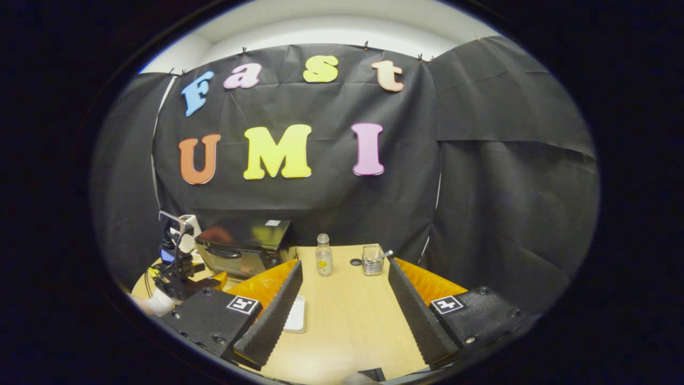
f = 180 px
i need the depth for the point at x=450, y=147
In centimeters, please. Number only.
72.8
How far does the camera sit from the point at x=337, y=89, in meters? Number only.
0.736
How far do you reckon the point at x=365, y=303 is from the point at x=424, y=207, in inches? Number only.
27.0
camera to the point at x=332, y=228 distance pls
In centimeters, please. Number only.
87.1
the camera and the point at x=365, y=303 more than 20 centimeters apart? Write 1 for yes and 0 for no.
1
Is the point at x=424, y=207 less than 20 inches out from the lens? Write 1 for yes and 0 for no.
0
